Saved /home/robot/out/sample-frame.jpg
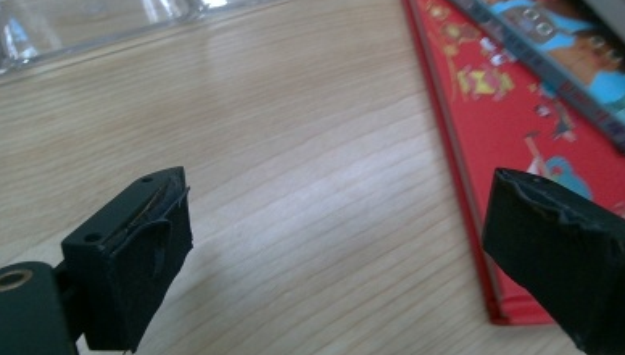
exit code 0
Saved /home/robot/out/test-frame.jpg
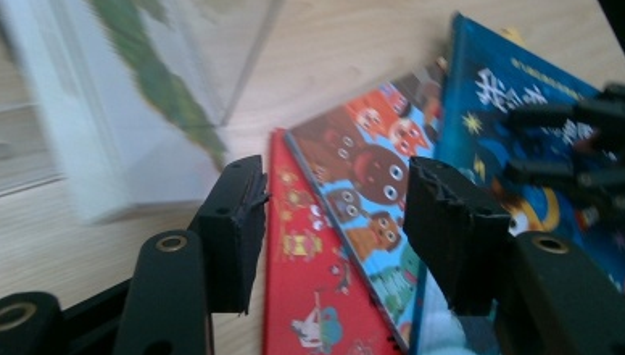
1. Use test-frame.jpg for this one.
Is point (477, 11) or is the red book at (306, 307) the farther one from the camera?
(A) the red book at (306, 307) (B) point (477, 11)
(B) point (477, 11)
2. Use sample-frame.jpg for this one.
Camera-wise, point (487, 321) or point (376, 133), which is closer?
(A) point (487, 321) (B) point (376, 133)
(A) point (487, 321)
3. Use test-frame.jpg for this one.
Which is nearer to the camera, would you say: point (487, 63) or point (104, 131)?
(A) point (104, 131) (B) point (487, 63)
(A) point (104, 131)
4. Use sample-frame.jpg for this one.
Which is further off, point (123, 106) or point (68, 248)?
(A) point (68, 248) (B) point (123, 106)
(B) point (123, 106)
